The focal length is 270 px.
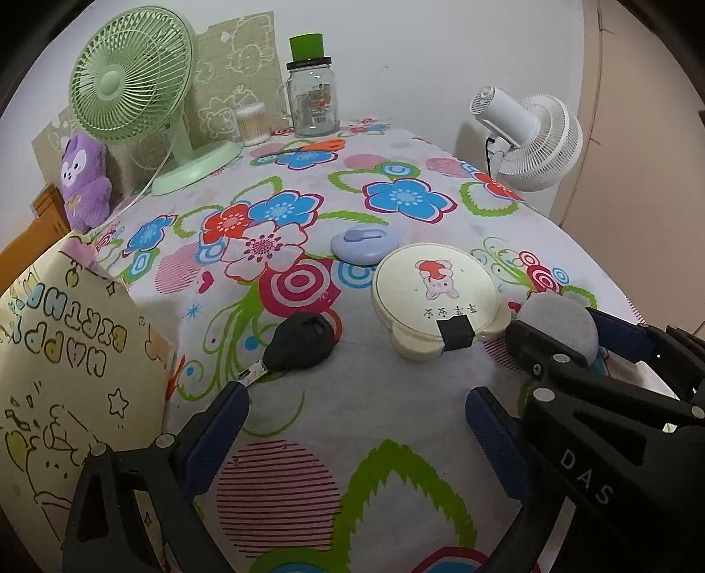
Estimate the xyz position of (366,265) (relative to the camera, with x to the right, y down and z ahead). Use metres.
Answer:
(0.008, -0.027, 0.174)

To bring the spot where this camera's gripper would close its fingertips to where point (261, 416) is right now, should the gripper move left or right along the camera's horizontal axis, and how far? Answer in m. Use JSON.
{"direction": "left", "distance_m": 0.044}

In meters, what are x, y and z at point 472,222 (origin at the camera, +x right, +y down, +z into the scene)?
(0.096, -0.070, 0.200)

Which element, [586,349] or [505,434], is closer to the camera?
[505,434]

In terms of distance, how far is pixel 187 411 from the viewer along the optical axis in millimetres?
118

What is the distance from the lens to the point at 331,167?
0.933 ft

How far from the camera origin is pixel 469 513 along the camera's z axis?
3.22 inches

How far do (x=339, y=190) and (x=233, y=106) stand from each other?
0.395m

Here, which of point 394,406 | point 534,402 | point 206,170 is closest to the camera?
point 534,402

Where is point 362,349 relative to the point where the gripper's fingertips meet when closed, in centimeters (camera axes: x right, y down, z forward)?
(0.4, -1.4, 0.6)

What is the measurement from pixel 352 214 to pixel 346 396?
0.488ft

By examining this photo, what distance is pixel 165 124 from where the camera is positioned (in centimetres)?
28.3

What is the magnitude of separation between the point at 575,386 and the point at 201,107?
2.093ft

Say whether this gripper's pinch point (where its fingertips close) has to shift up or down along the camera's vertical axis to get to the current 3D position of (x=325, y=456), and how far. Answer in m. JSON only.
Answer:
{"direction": "down", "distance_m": 0.030}

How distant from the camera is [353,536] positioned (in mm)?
81

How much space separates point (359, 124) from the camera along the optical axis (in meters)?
0.423

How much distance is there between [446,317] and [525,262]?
0.093 meters

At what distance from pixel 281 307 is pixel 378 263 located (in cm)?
6.7

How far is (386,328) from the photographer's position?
0.471 feet

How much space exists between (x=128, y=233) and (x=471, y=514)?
17.39 inches

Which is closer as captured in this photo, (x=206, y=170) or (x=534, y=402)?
(x=534, y=402)

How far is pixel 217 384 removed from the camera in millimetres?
128

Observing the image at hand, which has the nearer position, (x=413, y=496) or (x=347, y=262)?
(x=413, y=496)

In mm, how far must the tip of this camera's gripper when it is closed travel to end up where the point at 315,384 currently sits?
20

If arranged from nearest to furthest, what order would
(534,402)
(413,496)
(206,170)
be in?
1. (534,402)
2. (413,496)
3. (206,170)

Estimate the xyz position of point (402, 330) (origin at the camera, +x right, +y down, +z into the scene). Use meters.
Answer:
(0.023, 0.011, 0.133)

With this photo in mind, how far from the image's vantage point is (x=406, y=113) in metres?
0.525
